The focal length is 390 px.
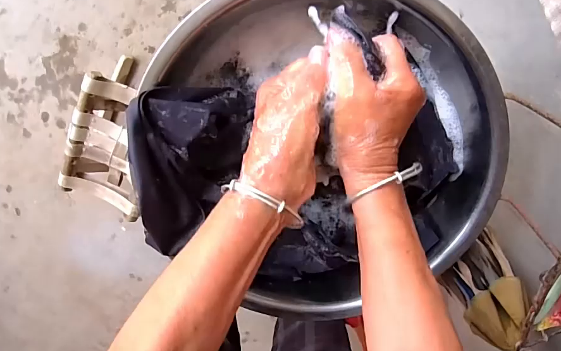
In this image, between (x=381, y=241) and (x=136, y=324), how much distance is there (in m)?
0.19

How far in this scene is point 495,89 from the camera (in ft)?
1.05

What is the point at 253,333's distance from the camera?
50.87 inches

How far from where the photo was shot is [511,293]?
1.205 feet

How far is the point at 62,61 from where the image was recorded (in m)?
0.91

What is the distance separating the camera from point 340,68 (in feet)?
0.89

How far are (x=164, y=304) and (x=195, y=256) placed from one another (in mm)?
39

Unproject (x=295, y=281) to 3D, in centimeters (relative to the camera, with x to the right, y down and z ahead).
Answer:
(1.8, 12.2, 44.3)

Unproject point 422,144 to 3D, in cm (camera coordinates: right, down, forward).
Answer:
(14.3, -3.4, 37.9)

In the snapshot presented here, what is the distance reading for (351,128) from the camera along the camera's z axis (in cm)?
27.0

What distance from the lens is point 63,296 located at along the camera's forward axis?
4.232ft

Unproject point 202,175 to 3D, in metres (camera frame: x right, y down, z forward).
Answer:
(-0.073, -0.001, 0.361)

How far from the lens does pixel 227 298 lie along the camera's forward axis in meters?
0.26

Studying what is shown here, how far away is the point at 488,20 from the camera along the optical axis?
1.613 feet

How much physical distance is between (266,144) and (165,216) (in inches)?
4.98
